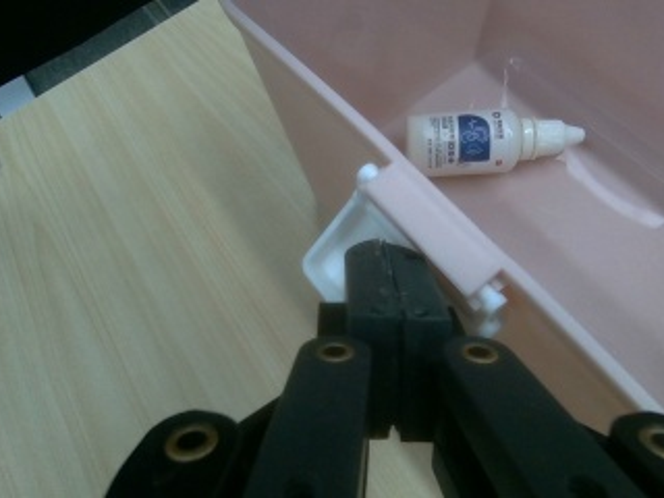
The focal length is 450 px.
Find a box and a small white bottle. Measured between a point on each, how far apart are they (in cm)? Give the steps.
Box: pixel (619, 235), depth ≈ 21.1 cm
Small white bottle: pixel (474, 142), depth ≈ 20.9 cm
Offset across the image ≈ 8.2 cm
Depth offset = 21.1 − 20.9 = 0.2 cm
Distance = √(offset across the image² + depth offset²) = √(8.2² + 0.2²) = 8.2 cm
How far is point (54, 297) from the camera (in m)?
0.24
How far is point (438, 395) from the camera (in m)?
0.07
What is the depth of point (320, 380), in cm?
6.3
